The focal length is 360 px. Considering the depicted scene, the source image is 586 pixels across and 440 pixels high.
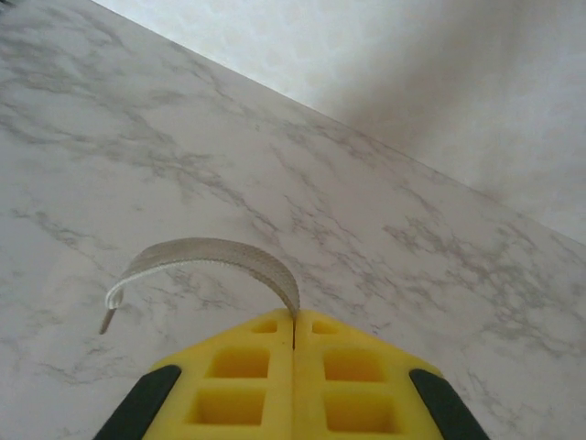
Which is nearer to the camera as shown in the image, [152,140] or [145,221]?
[145,221]

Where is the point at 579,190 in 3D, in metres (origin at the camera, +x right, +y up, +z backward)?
(0.494, 0.049, -0.610)

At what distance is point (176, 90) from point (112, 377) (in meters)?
0.358

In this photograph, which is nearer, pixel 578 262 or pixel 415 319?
pixel 415 319

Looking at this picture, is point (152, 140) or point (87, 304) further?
point (152, 140)

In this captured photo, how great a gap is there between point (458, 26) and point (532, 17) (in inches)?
3.09

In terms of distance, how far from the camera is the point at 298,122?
0.551 m

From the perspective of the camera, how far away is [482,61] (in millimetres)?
464

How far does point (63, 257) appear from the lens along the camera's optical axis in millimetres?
335

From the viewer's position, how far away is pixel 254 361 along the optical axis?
0.074 meters

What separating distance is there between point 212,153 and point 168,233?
127 millimetres

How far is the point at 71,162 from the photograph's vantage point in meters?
0.379

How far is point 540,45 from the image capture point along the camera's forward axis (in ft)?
1.422

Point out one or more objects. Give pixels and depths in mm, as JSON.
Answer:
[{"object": "marble table", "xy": [412, 183], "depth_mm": 592}]

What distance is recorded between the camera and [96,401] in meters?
0.295

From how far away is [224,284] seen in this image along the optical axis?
38.5cm

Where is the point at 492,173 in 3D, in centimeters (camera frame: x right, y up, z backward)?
(34.7, 7.8, -61.7)

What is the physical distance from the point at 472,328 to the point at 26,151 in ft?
1.923
